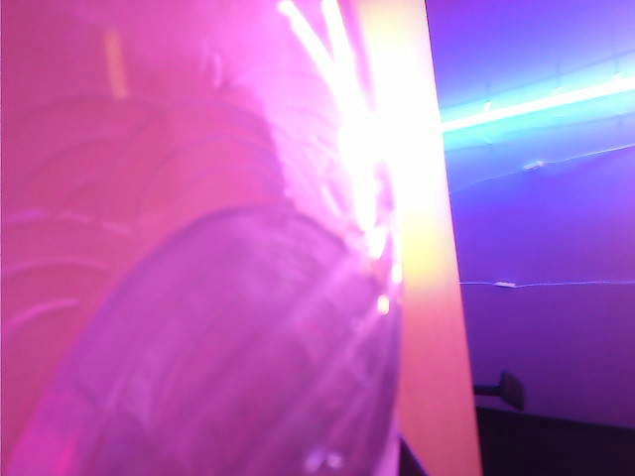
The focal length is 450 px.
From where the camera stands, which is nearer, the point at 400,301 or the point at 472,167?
the point at 400,301

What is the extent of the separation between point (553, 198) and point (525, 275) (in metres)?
0.29

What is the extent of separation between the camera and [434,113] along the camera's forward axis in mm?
566

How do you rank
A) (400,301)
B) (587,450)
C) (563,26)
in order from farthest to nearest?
(563,26)
(587,450)
(400,301)

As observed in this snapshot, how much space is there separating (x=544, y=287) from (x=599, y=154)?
487 millimetres

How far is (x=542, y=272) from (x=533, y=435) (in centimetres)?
55.1

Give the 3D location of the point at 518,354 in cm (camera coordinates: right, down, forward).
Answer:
(72.5, 43.8, 168.4)

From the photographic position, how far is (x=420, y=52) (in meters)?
0.54

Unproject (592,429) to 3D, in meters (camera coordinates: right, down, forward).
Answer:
(0.821, 0.589, 1.377)

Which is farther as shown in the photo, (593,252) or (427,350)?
(593,252)

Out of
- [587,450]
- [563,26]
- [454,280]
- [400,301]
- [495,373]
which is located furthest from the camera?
[495,373]

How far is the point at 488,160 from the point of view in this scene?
170.3 centimetres

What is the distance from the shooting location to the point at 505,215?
1.68 m

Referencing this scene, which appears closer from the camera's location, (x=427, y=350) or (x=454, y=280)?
(x=427, y=350)

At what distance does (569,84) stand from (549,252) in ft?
1.90

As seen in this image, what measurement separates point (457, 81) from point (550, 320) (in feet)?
3.12

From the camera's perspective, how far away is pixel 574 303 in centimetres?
157.7

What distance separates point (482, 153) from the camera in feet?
5.62

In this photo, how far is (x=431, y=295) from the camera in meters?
0.50

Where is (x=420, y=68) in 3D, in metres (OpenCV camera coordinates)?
(0.116, -0.200, 0.541)

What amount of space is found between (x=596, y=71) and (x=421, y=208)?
1373mm

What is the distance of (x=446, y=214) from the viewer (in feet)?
1.86

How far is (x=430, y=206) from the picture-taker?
0.52 m
